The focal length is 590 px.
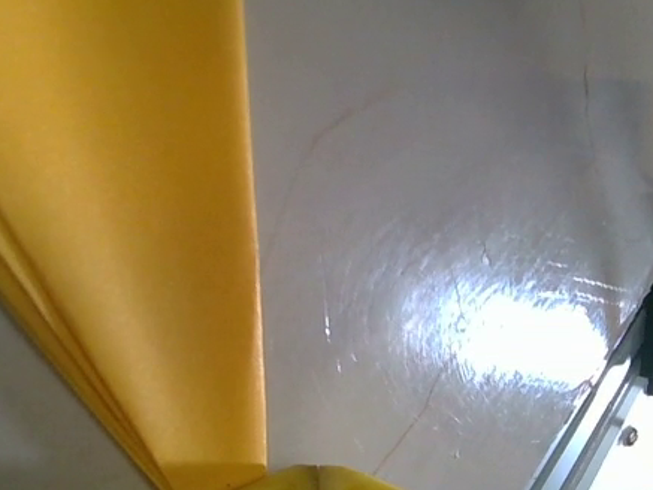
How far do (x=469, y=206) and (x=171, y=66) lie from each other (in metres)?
0.076

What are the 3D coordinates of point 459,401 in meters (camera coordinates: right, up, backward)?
(0.031, -0.037, -0.138)

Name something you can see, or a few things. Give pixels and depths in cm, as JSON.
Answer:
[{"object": "folded paper", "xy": [85, 147], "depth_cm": 5.7}]

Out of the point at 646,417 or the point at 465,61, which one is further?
the point at 646,417

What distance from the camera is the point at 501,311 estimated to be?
0.479 feet

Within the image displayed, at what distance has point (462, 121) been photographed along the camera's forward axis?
0.372 feet

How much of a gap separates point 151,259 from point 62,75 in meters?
0.021

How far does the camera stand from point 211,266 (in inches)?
2.80

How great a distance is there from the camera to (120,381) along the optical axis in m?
0.064

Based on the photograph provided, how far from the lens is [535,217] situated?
5.91 inches

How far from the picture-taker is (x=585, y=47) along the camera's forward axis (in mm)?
152

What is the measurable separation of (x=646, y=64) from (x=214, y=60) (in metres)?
0.177

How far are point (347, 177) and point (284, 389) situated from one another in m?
0.034

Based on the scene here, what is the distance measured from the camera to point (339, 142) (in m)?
0.088

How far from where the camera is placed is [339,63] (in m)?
0.084

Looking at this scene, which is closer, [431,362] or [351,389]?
[351,389]

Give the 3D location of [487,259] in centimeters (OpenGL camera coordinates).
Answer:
(3.6, -0.3, -13.4)

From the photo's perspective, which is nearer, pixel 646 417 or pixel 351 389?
pixel 351 389
